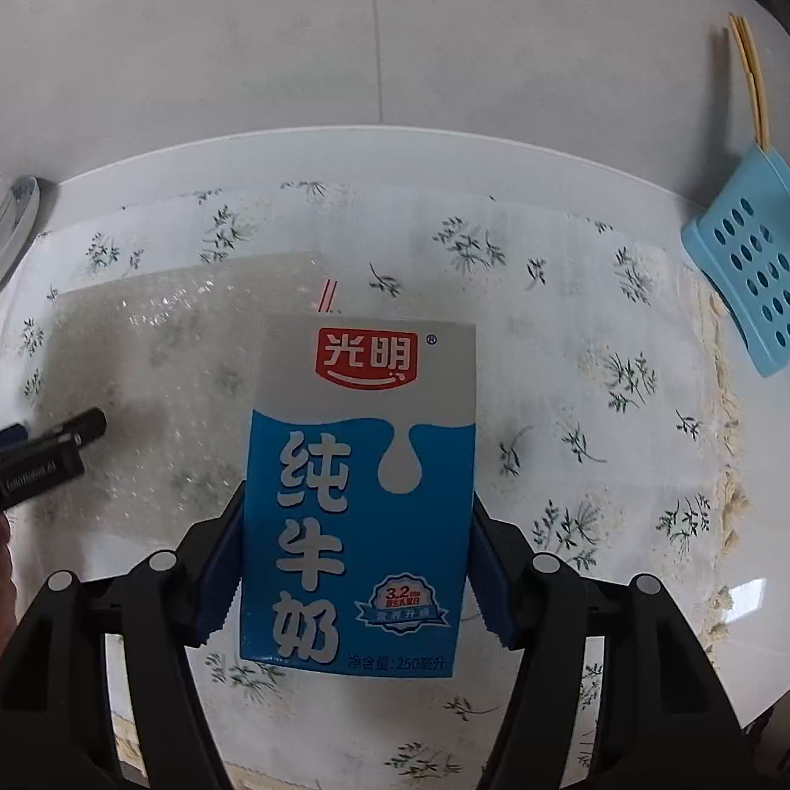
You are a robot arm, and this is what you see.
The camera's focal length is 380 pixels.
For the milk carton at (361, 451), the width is 6.1 cm.
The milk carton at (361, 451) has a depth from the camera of 9.9 cm.
